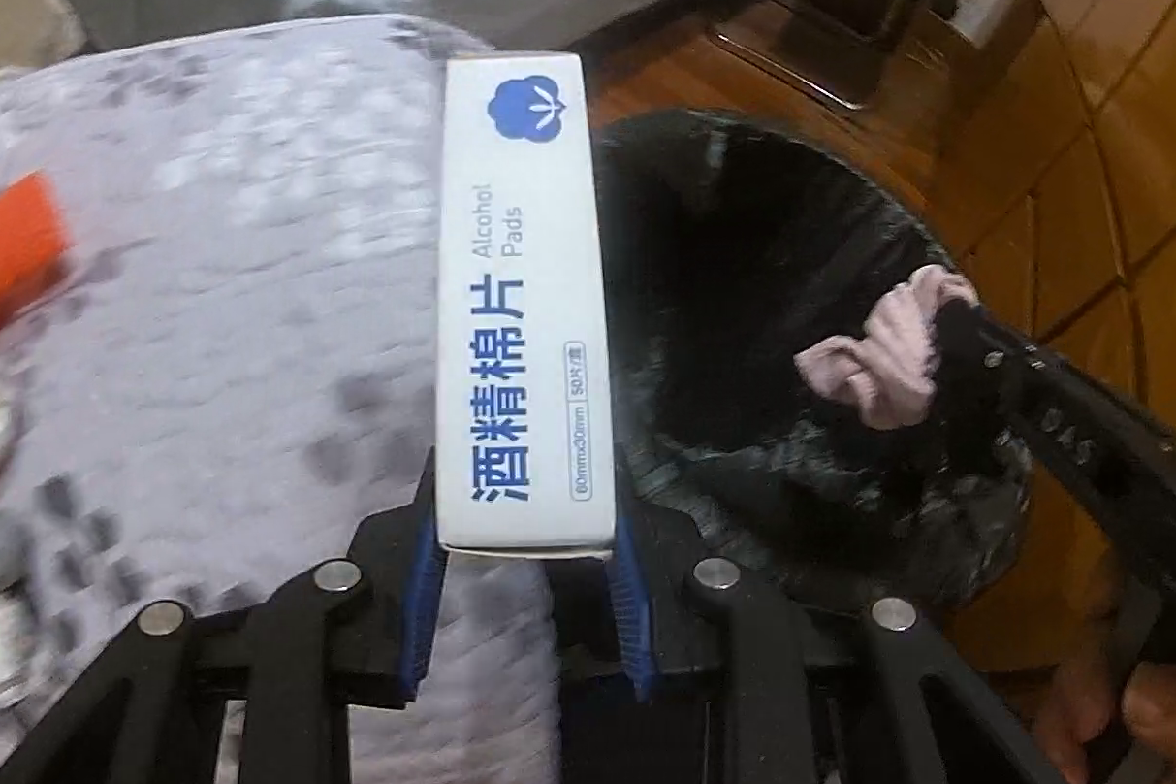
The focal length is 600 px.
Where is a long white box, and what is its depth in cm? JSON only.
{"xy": [521, 299], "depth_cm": 10.5}
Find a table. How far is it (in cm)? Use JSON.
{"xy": [214, 248], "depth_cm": 29.5}
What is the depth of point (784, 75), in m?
1.373
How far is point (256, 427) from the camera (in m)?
0.251
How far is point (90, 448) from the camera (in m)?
0.229
